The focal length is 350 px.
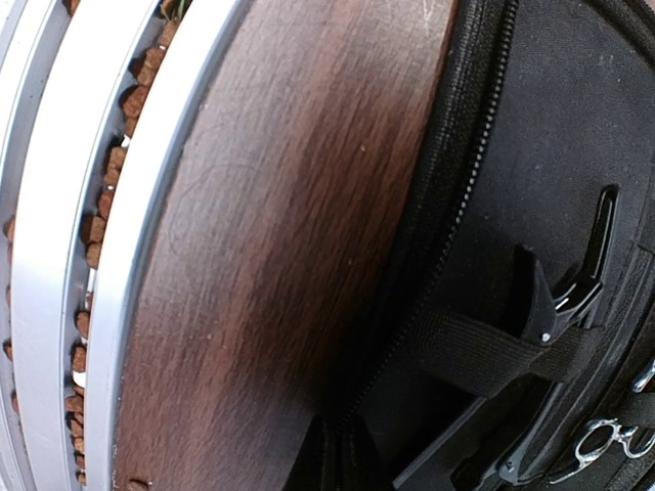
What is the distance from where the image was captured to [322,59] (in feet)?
0.227

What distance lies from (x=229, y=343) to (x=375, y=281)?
0.041 meters

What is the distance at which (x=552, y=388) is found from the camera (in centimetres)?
10.0

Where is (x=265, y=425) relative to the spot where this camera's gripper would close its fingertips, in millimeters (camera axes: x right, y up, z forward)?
(-22, -1, 3)

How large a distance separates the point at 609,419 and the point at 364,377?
0.472 ft

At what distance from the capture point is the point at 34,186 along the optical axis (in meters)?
0.066

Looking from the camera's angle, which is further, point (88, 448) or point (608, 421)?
point (608, 421)

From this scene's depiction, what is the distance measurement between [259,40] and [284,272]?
5.4 cm

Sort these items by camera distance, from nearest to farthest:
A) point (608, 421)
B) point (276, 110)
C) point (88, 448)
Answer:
1. point (276, 110)
2. point (88, 448)
3. point (608, 421)

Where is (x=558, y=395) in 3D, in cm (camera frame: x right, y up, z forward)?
(8.8, -5.9, 10.7)

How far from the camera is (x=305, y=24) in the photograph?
0.066 m

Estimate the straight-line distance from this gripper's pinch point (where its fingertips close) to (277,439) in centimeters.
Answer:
2.1

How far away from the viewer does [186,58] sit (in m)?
0.065

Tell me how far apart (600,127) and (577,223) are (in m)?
0.031

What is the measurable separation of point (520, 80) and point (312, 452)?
0.346 ft

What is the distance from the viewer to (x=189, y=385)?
88 millimetres

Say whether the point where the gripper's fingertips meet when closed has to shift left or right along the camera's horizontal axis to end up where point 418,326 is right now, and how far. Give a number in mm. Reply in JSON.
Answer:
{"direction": "right", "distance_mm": 19}

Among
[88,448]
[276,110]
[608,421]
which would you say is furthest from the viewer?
[608,421]

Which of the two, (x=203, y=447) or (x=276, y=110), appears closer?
(x=276, y=110)

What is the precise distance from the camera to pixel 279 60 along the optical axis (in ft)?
0.224

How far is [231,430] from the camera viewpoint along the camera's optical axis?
0.094 m

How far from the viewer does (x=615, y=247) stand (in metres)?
0.092

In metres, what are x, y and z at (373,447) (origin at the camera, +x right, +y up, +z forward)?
(0.010, -0.048, 0.072)

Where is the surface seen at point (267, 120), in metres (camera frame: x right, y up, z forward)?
(-0.014, 0.027, 0.072)

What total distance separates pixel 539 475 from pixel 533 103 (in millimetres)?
180

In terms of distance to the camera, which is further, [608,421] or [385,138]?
[608,421]

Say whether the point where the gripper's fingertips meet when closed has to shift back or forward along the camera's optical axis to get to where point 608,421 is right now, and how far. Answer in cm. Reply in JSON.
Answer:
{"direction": "forward", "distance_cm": 2.8}
